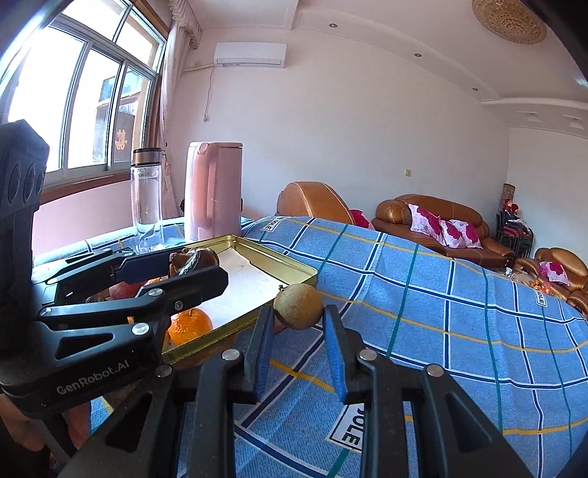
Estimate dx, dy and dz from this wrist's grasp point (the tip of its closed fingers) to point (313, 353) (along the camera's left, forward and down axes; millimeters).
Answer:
(-16, 91, 69)

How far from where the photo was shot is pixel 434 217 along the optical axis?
2.19 m

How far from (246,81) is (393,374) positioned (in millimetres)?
2794

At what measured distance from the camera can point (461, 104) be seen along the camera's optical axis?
2.21 meters

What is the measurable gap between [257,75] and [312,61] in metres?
0.68

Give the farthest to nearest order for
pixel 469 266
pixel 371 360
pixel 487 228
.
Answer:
1. pixel 487 228
2. pixel 469 266
3. pixel 371 360

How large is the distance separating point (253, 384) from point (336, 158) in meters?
2.67

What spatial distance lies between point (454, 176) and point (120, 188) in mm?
3993

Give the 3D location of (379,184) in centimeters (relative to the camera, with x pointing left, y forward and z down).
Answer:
(-103.4, 258.3, -86.0)

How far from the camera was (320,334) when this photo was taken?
0.25 metres

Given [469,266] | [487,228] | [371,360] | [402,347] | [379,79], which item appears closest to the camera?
[371,360]

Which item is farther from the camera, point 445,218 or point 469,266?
point 445,218

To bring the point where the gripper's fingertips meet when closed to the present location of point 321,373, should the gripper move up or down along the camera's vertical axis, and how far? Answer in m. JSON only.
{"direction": "down", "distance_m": 0.079}

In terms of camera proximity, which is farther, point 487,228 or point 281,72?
point 487,228

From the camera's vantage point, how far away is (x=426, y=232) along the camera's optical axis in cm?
210.4

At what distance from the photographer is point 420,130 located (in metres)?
2.36

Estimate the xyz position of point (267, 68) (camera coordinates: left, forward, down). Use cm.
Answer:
(33.1, 191.0, -209.2)

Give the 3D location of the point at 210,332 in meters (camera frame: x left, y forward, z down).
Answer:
(0.070, 0.165, 0.064)

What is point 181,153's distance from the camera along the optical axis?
2.18 m

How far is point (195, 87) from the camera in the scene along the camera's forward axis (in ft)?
6.14

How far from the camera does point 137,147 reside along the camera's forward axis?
1.61 m

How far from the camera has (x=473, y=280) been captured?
31.0 cm

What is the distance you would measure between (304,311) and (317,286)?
250 mm

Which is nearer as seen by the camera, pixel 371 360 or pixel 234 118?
pixel 371 360

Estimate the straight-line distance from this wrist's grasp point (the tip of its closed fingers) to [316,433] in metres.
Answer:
0.10

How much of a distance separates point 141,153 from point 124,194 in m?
1.52

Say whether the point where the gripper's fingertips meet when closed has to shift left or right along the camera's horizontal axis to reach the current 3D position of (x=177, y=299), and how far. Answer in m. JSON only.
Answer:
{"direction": "left", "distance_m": 0.059}
